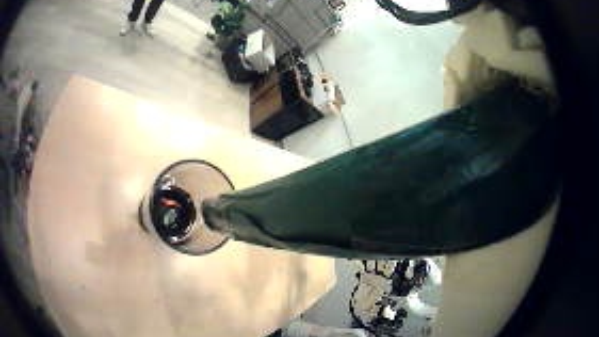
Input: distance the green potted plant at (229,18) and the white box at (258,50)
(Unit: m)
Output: 0.47 m
